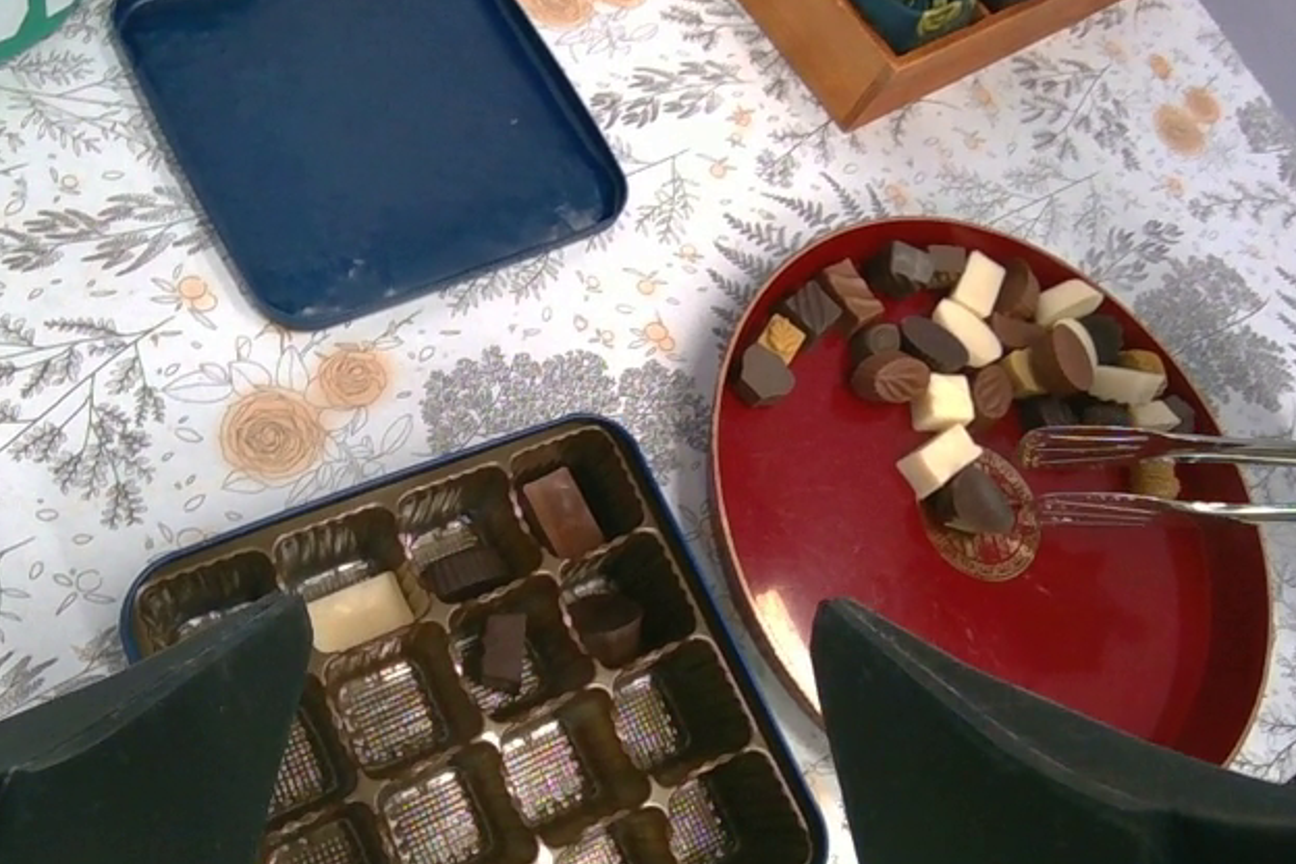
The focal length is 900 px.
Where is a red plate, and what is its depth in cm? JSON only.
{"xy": [1122, 624], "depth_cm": 43.4}
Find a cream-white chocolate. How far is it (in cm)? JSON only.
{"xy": [956, 320], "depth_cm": 44.8}
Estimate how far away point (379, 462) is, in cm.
36.1
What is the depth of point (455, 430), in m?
0.374
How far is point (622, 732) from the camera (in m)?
0.312
